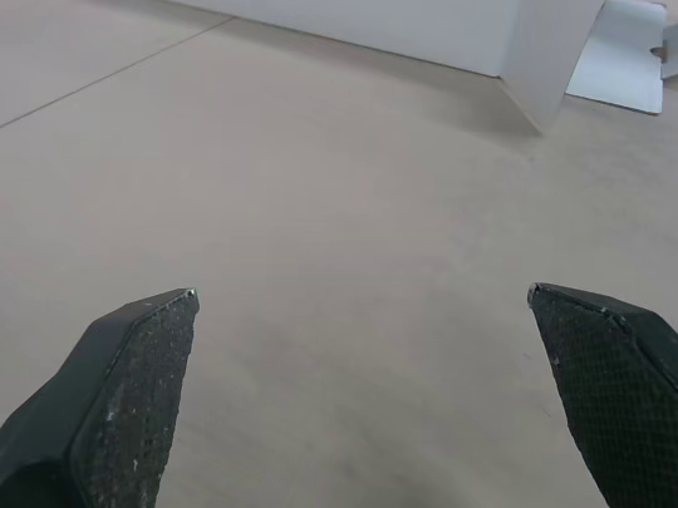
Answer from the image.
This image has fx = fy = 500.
Operator: quick check: the spot at pixel (377, 103) or the spot at pixel (427, 440) closer to cam? Tell me briefly.
Robot: The spot at pixel (427, 440), I think.
Operator: I need to know: is the spot at pixel (328, 369) nearer the camera than the spot at pixel (273, 449) is? Answer yes or no.
Robot: no
Operator: distance camera the spot at pixel (486, 63)
Tell me briefly.
Robot: 11.8 inches or so.
Operator: In this picture, how far from the camera is the spot at pixel (88, 444)? Tell me briefly.
Robot: Roughly 2.2 inches from the viewpoint.
Operator: Find the depth of the spot at pixel (382, 28). Tell me briefly.
Robot: Looks like 12.2 inches.
Operator: So how far is the spot at pixel (88, 444) from the spot at pixel (273, 449)? Tell me briefly.
Robot: That's roughly 3.3 inches.
